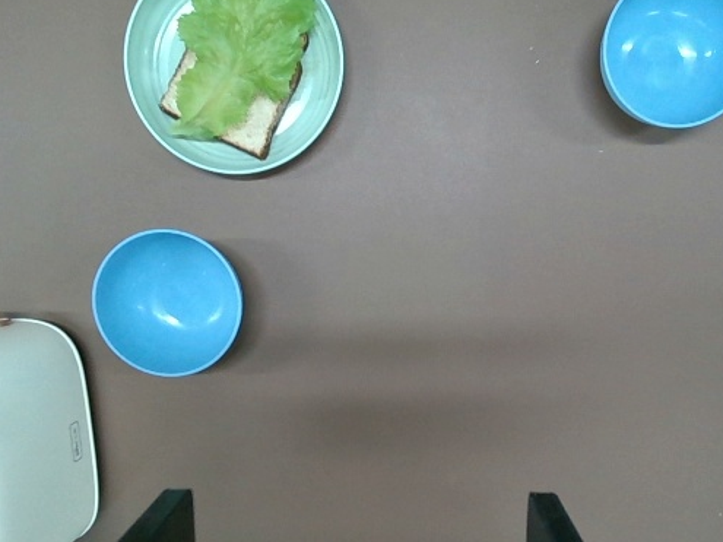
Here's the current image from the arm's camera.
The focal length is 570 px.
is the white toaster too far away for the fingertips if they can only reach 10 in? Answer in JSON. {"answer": true}
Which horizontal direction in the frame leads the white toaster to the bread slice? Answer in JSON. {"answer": "right"}
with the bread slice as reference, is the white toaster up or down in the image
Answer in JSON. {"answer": "down"}
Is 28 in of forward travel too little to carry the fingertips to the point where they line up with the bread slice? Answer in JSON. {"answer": false}
